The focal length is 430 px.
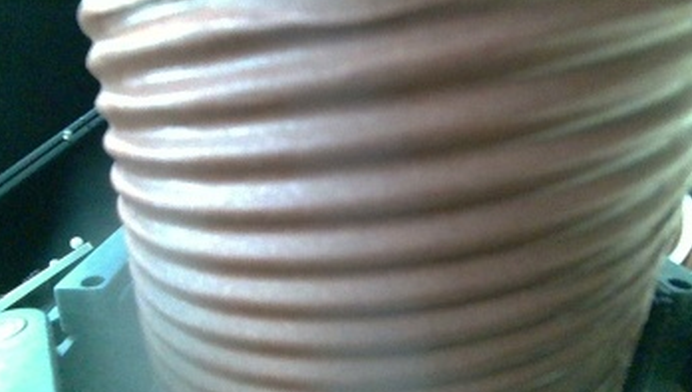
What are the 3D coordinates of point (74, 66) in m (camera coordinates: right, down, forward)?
(-0.728, -0.347, 1.107)

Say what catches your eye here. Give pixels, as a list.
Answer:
- single brown cup (396, 205)

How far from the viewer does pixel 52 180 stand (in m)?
1.071

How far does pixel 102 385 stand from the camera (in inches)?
2.73

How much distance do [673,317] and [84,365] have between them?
94 millimetres

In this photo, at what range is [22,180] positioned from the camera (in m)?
1.023

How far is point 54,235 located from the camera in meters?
1.057

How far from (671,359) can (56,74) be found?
1342 millimetres

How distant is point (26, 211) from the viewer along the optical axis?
1030 mm

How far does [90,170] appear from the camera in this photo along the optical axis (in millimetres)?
1125

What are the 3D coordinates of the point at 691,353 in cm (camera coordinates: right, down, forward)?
(5.5, 2.5, 7.2)

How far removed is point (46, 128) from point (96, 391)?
4.118ft

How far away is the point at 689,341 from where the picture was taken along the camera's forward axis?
0.071 m

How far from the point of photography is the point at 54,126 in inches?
42.40
